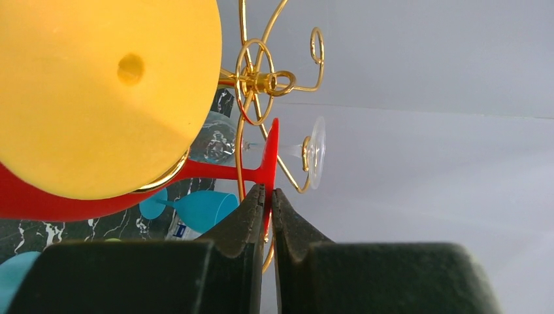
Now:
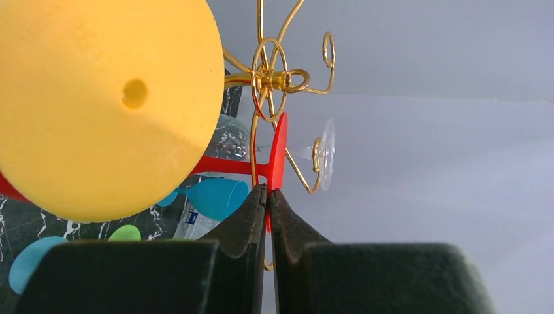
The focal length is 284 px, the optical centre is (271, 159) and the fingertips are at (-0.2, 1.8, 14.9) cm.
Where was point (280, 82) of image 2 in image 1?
[266, 84]
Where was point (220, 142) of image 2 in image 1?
[209, 143]
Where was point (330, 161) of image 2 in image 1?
[320, 159]
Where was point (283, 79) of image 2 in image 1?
[268, 82]
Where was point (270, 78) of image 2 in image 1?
[255, 80]
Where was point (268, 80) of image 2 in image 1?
[253, 82]
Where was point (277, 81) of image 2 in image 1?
[263, 84]
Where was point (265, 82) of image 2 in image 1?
[250, 84]
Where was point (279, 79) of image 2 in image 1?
[265, 82]
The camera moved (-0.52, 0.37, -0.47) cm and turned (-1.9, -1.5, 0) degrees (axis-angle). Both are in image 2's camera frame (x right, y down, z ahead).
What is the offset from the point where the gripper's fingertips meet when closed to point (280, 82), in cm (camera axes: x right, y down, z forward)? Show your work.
Match in image 1: (266, 84)
Lens distortion: small
Corrected for the turn = (266, 84) rotated by (1.9, 1.5, 0) degrees = (273, 74)
Disparity in y = 74 - 82 = -8 px, too small to triangulate
Depth by eye ≈ 19.1 cm
Right of the camera = (x - centre x) × depth / focal length = (280 - 271) × 19.1 / 284 = 0.6 cm
Down from the camera = (y - centre y) × depth / focal length = (82 - 159) × 19.1 / 284 = -5.2 cm
Offset = (right, down, depth) - fingertips = (0.6, -5.2, 19.1) - (-0.2, 1.8, 14.9) = (0.8, -7.0, 4.2) cm
Between the fingers? no
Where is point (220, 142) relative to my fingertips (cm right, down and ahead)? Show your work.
Match in image 1: (209, 143)
Lens distortion: small
Corrected for the turn = (209, 143) rotated by (1.9, 1.5, 0) degrees = (217, 134)
Disparity in y = 134 - 142 = -8 px, too small to triangulate
Depth by eye ≈ 29.9 cm
Right of the camera = (x - centre x) × depth / focal length = (220 - 271) × 29.9 / 284 = -5.4 cm
Down from the camera = (y - centre y) × depth / focal length = (142 - 159) × 29.9 / 284 = -1.8 cm
Offset = (right, down, depth) - fingertips = (-5.4, -1.8, 29.9) - (-0.2, 1.8, 14.9) = (-5.2, -3.6, 15.0) cm
Between the fingers? no
